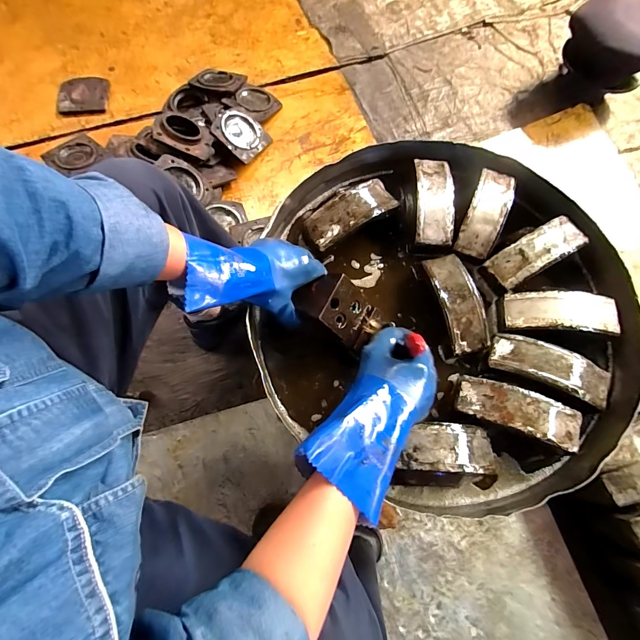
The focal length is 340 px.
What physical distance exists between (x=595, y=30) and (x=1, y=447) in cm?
169.7

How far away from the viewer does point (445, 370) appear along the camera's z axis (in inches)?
21.20

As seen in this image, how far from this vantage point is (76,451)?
0.24m

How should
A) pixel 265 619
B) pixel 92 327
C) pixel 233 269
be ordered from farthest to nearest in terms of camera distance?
pixel 92 327 → pixel 233 269 → pixel 265 619

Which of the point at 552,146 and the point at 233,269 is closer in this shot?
the point at 233,269

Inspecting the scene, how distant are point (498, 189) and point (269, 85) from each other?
1.02 m

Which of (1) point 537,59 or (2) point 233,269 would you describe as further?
(1) point 537,59

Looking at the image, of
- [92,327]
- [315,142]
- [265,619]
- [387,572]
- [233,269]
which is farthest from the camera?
[315,142]

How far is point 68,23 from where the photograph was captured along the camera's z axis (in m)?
1.47

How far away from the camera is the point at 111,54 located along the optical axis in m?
1.36

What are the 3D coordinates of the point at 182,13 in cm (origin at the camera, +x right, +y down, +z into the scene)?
(-59.3, -132.5, 146.9)

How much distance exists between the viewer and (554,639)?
0.68 m

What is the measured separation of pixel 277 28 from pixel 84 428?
5.516 feet

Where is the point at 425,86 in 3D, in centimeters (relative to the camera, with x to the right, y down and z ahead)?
(37.8, -83.8, 122.3)

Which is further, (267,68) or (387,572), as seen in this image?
(267,68)

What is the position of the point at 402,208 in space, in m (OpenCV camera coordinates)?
(0.141, -0.191, 0.582)

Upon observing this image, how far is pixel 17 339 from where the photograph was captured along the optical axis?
26.9cm

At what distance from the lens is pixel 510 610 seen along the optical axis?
70.2 centimetres

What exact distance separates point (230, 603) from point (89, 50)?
1916 millimetres

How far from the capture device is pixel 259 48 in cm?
130.2

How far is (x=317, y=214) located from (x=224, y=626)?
50.1 cm

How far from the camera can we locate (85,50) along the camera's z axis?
4.461 feet

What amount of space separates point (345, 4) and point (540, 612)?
6.811ft
